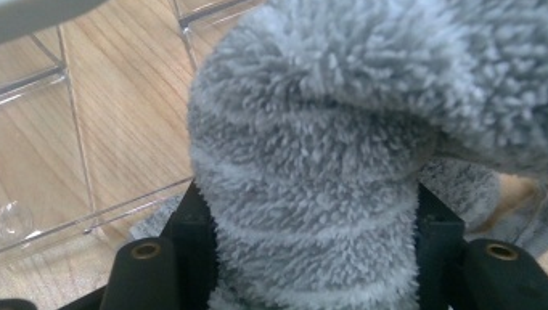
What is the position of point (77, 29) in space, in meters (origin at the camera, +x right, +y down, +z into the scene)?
(-0.094, -0.060, 0.169)

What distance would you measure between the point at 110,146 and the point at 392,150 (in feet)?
0.391

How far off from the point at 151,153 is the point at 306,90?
97mm

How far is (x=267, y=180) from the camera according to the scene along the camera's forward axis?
69 millimetres

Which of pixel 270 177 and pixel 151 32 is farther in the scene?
pixel 151 32

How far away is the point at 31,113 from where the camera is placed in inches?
6.03

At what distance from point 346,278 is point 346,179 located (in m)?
0.020

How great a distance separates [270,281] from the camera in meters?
0.070

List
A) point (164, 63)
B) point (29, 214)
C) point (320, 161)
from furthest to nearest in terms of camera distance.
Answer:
1. point (164, 63)
2. point (29, 214)
3. point (320, 161)

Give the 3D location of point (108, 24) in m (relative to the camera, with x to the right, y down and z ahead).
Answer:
(-0.079, -0.062, 0.168)

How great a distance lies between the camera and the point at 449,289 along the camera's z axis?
7.3 cm

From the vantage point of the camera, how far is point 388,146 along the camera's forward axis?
0.066 metres

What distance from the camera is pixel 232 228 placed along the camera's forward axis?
2.85 inches

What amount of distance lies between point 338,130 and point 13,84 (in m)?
0.165

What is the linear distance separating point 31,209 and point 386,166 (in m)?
0.139

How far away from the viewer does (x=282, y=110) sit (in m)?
0.064

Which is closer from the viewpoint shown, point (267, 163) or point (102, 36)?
point (267, 163)

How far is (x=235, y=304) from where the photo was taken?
7.3 cm

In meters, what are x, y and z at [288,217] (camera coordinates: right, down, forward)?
(0.003, 0.012, 0.068)

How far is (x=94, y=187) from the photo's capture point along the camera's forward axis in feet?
0.452

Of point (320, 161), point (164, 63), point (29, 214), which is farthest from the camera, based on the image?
point (164, 63)

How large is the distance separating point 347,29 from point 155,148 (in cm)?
10.6
